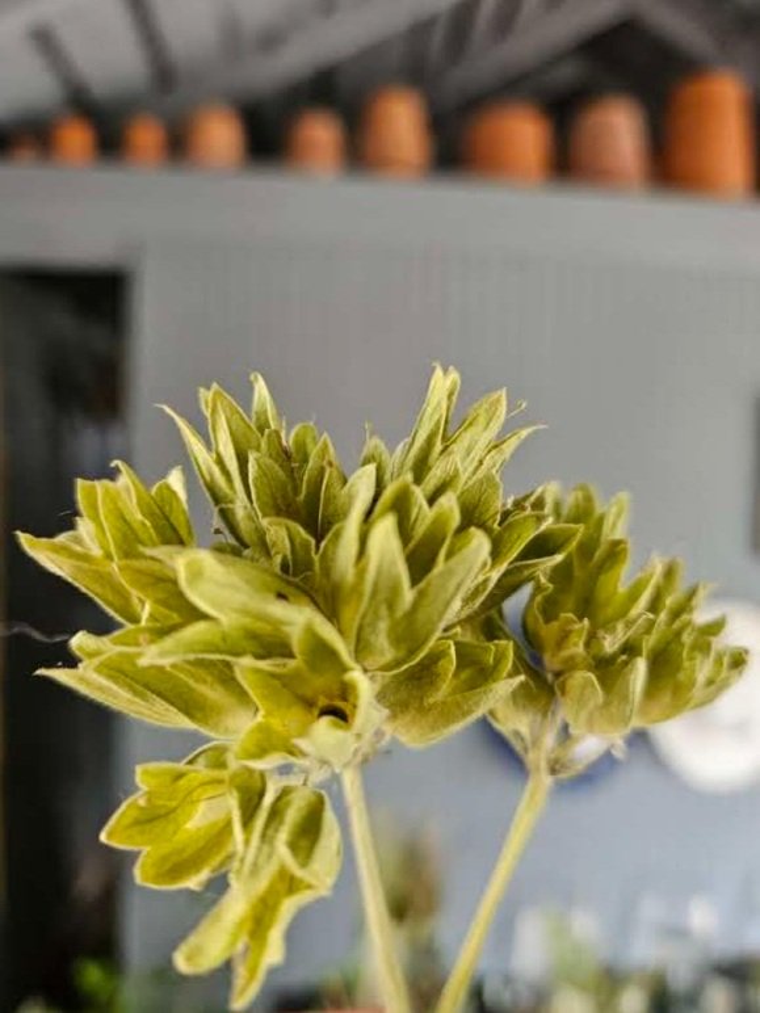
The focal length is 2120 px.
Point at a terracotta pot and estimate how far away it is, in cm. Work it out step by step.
Position in the image: (710, 135)
Opposite edges: (708, 71), (713, 193)
Span in the image = √((713 - 708)² + (193 - 71)²) = 122 px
Actual span ≈ 12.4 cm
Depth = focal length · actual span / span in the image = 2120 · 12.4 / 122 = 215.5 cm
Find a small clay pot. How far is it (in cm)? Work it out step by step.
Position in the image: (611, 143)
Opposite edges: (611, 185), (612, 95)
Span in the image = √((612 - 611)² + (185 - 95)²) = 90 px
Actual span ≈ 9.2 cm
Depth = focal length · actual span / span in the image = 2120 · 9.2 / 90 = 216.7 cm
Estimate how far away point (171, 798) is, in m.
1.051
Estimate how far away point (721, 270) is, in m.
2.103
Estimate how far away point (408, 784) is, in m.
1.955
